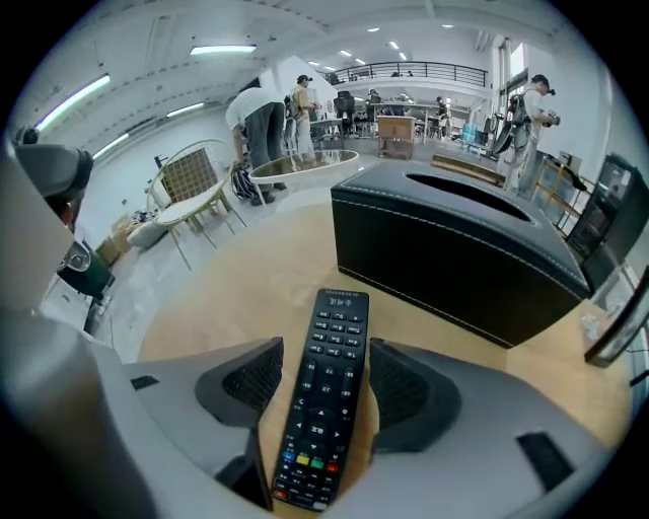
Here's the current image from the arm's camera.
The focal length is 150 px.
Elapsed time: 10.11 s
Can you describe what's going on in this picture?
A gripper is positioned around a black remote control on a table, next to a dark box with an oval opening on top. Behind it is a large, bright room with a metal-framed chair, a small round table and several people standing around. A railed upper level is visible at the back.
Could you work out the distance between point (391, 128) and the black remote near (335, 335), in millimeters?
3222 millimeters
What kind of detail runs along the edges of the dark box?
Light-coloured stitching
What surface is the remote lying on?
It is lying on a light wood-coloured tabletop.
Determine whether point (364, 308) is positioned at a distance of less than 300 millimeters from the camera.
Yes
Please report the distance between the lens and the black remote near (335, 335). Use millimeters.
112 millimeters
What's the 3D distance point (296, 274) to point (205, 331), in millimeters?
131 millimeters
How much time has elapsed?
10.11 s
